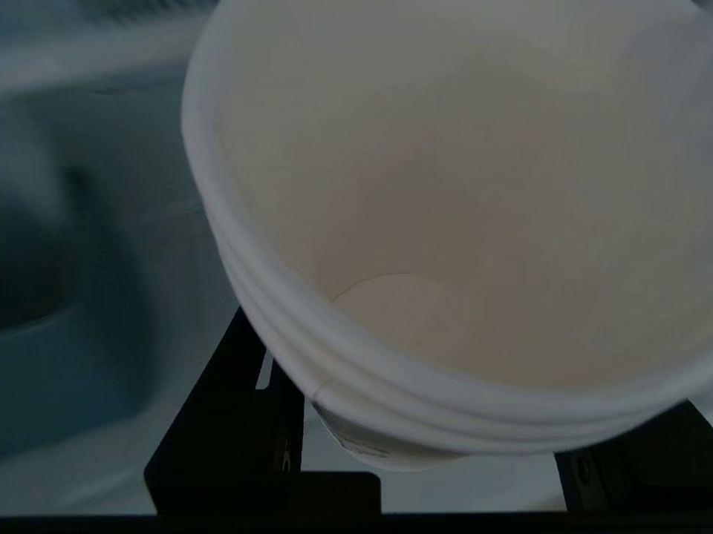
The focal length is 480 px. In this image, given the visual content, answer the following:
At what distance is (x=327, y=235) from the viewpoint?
5.95 inches

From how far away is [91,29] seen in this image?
0.217 m

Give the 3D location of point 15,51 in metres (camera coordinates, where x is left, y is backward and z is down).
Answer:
(0.145, -0.209, -0.092)

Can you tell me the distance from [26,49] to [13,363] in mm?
134

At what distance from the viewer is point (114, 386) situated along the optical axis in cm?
20.1

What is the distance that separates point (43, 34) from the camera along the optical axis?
8.41 inches

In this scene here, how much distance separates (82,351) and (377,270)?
0.371 ft

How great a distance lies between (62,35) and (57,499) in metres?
0.199

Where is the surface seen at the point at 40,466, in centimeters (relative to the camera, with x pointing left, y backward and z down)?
(13.8, -21.4, 8.7)

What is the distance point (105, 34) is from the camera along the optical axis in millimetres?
216

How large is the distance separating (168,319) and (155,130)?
14.0 centimetres

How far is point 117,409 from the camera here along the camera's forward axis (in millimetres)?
211

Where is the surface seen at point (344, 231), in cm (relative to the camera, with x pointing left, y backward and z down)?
(0.4, -15.5, -1.1)

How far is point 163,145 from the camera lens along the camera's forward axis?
31.9 cm

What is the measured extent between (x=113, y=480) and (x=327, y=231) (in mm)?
150

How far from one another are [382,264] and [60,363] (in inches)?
4.88

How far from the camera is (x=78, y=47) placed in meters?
0.215

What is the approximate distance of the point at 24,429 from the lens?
203 mm
